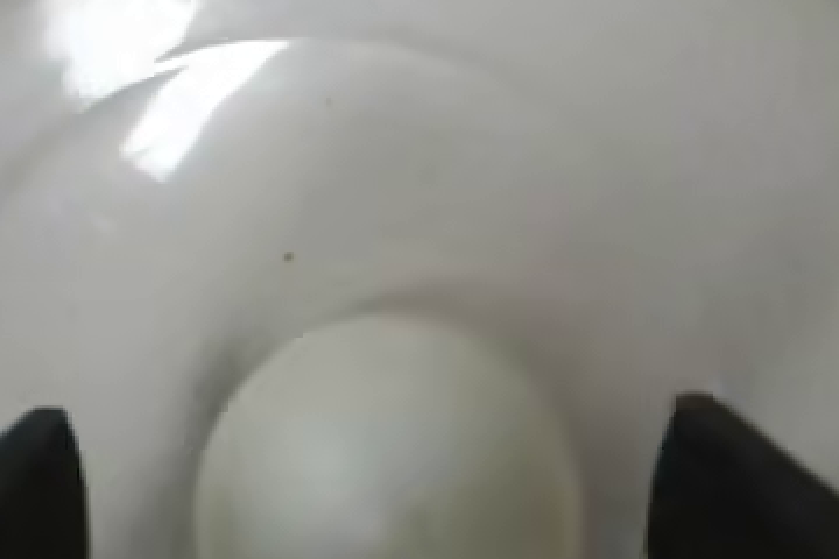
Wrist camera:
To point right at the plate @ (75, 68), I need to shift 3.9 cm left and 3.2 cm up.
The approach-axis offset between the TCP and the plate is 5.3 cm.
